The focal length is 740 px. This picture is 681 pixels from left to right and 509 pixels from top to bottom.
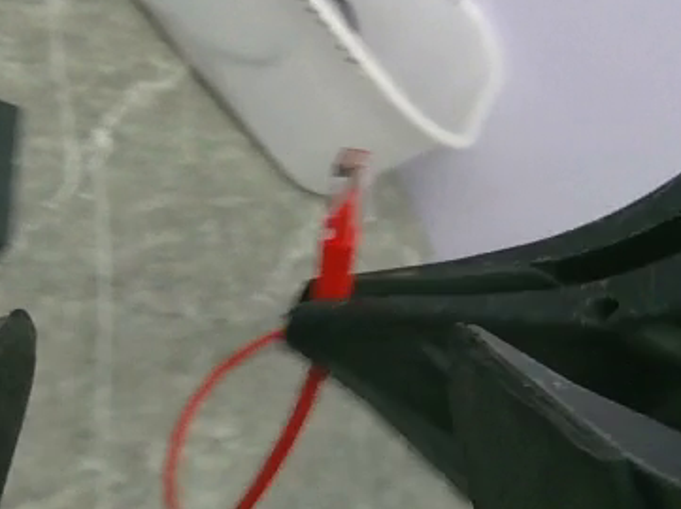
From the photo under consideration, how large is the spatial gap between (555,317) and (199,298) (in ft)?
1.246

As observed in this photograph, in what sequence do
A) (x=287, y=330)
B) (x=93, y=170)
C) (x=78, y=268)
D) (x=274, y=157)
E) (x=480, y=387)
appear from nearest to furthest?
(x=480, y=387), (x=287, y=330), (x=78, y=268), (x=93, y=170), (x=274, y=157)

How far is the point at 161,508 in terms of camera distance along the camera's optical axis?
16.88 inches

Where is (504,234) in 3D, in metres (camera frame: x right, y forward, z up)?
(0.167, 0.782, 0.021)

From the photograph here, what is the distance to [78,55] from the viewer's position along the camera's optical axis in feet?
1.744

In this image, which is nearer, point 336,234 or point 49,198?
point 336,234

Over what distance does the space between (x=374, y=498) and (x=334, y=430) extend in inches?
2.35

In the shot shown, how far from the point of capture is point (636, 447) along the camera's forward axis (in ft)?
0.292

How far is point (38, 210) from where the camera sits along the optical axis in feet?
1.479

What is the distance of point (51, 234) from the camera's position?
1.476ft

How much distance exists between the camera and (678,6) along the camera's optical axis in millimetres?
671

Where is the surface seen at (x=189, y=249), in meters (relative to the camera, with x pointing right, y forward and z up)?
(-0.111, 0.533, 0.004)

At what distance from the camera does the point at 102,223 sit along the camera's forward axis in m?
0.485

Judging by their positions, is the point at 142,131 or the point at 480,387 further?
the point at 142,131

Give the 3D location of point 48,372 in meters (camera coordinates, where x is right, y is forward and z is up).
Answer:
(-0.168, 0.410, -0.068)

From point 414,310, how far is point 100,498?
29.3 centimetres

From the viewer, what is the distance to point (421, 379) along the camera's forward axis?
189 mm

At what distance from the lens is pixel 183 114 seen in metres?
0.593

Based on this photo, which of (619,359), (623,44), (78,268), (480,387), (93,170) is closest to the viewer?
(480,387)

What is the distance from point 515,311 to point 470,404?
0.146ft

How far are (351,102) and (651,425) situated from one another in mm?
489

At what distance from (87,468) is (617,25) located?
0.594 metres

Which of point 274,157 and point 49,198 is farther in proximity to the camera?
point 274,157
